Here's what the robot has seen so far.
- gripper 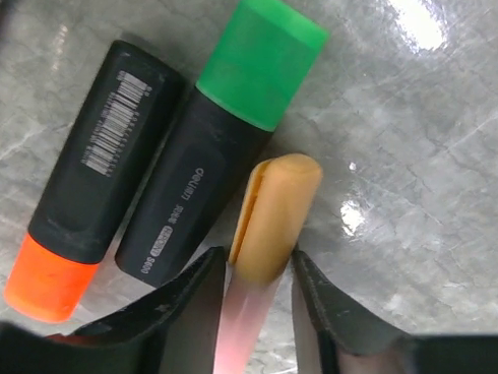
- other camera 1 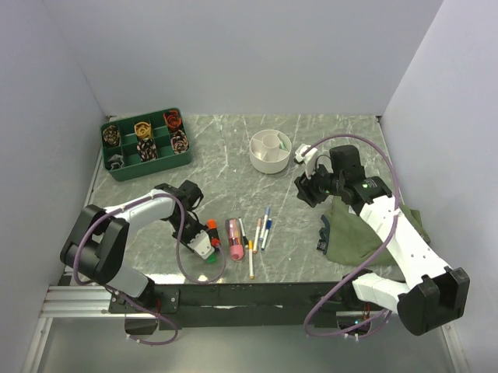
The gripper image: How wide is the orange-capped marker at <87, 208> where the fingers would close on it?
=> approx. 2.6 cm
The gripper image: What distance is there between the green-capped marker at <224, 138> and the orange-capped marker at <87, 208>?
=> approx. 5.2 cm
